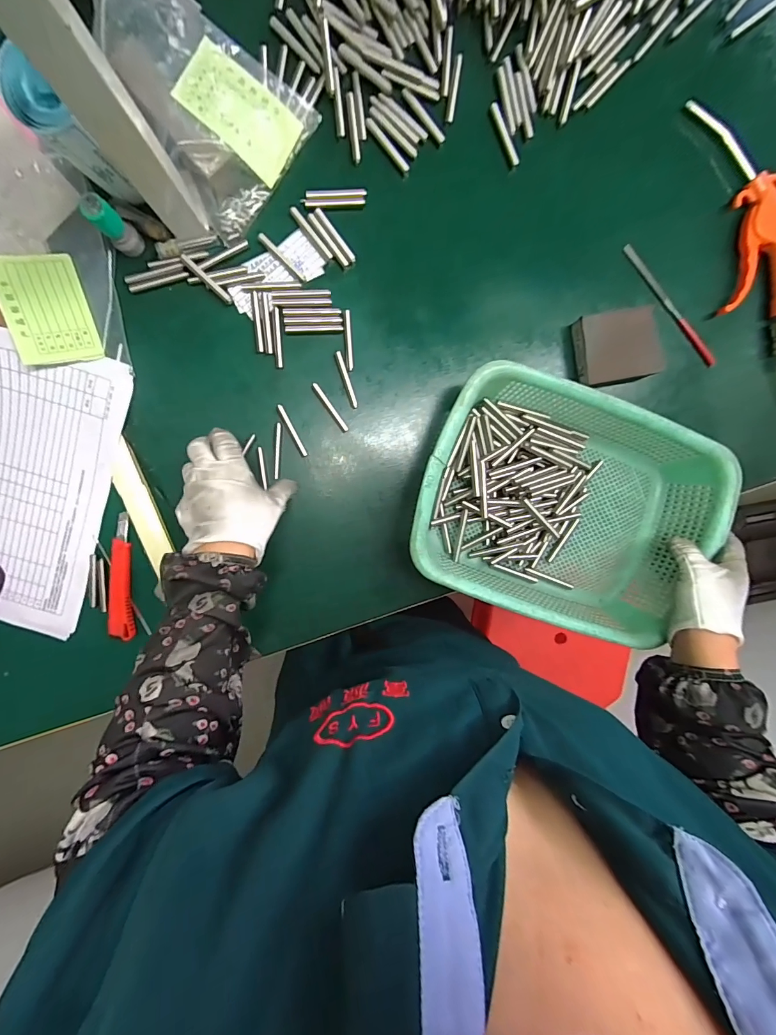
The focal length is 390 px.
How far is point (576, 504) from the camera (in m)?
0.364
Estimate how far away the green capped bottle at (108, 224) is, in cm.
35.2
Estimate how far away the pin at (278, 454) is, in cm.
41.5
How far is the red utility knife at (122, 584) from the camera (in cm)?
42.7
